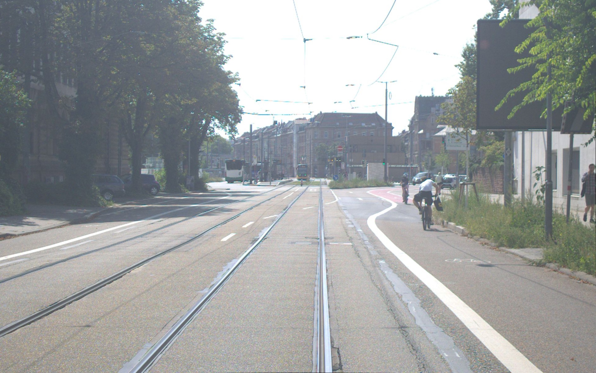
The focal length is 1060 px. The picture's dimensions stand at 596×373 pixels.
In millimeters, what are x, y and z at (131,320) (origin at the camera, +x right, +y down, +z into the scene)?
(-1730, 1429, 11152)

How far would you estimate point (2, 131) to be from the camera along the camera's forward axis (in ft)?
124

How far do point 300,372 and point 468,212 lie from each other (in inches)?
976

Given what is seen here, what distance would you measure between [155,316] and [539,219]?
15.6 meters

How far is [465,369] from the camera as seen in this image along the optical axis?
8.32 m

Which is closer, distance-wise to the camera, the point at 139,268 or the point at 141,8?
the point at 139,268

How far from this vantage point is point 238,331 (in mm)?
10413

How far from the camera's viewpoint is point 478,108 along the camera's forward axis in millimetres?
36409

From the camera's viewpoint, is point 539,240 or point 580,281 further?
point 539,240

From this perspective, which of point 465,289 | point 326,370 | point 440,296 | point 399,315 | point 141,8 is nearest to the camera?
point 326,370

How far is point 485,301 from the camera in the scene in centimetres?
1293

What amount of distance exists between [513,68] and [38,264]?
16.6 m

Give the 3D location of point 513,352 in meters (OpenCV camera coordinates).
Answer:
(1.91, 1.47, 9.30)

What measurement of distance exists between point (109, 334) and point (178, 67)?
44.4 m

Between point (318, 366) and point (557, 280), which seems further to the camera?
point (557, 280)

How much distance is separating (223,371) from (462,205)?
84.2ft

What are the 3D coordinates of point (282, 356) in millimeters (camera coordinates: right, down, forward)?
(-115, 1469, 9083)

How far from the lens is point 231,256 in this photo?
19.5 meters

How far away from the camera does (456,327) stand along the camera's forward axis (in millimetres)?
10592

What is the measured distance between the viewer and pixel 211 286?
1466cm

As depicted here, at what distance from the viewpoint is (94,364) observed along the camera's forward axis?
8.54 metres

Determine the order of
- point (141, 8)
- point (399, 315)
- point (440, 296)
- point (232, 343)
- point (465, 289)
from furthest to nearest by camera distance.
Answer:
point (141, 8) → point (465, 289) → point (440, 296) → point (399, 315) → point (232, 343)

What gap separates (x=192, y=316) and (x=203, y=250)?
950cm
